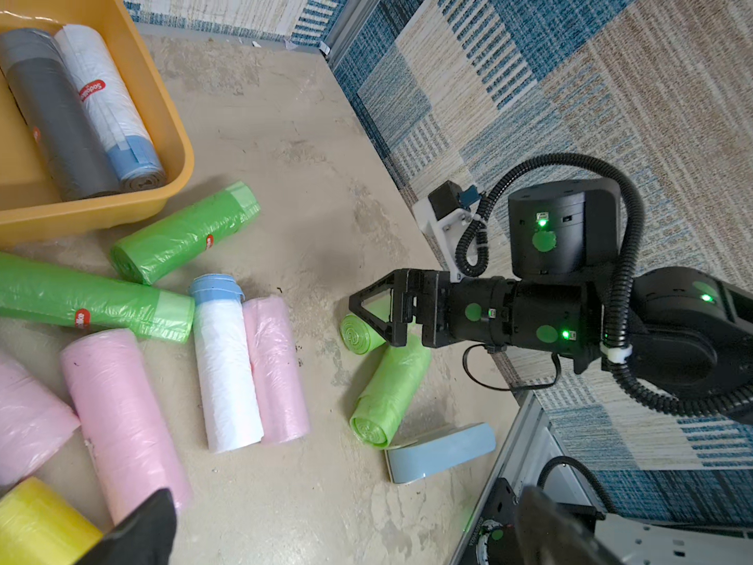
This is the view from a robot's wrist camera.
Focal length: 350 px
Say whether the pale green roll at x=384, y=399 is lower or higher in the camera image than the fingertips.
In the camera image, the pale green roll at x=384, y=399 appears higher than the fingertips.
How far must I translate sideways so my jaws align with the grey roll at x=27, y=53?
26 centimetres to the left.
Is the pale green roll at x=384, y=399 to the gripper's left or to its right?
I'm going with right.
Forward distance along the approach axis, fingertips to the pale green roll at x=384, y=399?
About 23 centimetres along the axis.
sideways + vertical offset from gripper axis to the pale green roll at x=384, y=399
Move the gripper 4 centimetres to the right and 17 centimetres down.
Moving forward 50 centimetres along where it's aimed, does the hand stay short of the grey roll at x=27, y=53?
No.
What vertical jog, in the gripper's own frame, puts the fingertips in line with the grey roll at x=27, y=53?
The TCP, moving up or down in the tool frame to center on the grey roll at x=27, y=53, needs to go 13 centimetres up.
